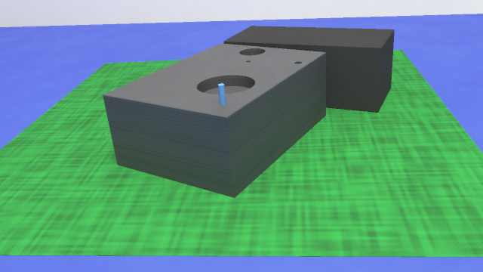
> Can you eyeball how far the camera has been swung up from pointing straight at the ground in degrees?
65 degrees
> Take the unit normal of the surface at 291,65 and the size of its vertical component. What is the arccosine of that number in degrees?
1 degree
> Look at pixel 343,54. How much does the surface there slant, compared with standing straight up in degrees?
0 degrees
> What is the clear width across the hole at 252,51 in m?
0.023 m
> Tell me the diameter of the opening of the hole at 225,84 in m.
0.042 m
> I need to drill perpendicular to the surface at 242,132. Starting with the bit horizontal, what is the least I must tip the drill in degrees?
0 degrees
